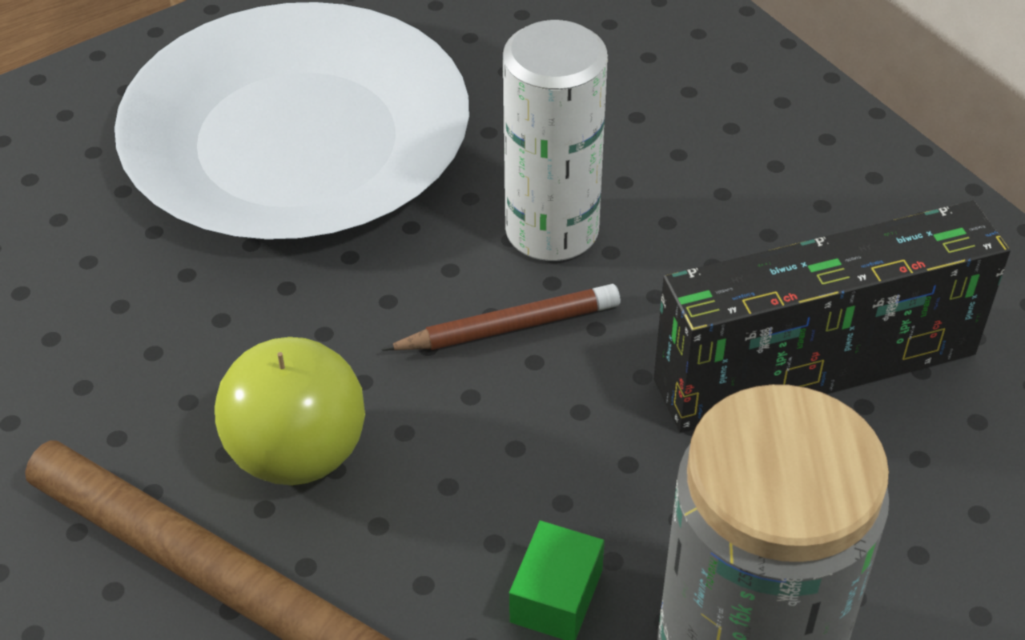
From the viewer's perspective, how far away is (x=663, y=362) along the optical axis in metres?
0.808

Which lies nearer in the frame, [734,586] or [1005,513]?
[734,586]

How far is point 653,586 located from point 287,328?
0.250 meters

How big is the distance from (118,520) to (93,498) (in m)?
0.018

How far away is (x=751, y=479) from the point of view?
0.604m

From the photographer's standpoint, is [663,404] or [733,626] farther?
[663,404]

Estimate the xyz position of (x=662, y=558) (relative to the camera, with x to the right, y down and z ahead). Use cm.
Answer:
(7.2, 11.5, 76.1)

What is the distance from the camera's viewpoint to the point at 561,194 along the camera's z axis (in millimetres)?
846

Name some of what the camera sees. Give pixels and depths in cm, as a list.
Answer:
- block [556, 581]: 72.2 cm
- jar [774, 520]: 59.2 cm

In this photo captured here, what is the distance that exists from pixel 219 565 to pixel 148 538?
4.0 centimetres

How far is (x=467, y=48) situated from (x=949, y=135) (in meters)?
0.370

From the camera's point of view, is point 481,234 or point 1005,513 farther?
point 481,234

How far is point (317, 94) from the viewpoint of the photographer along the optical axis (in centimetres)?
97.9

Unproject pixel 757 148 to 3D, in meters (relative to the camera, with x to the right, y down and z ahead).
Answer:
(0.147, -0.103, 0.950)

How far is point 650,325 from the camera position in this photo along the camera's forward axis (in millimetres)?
859

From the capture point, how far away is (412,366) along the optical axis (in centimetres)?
84.1

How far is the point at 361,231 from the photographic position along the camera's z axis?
2.975 feet

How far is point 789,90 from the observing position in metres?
0.985
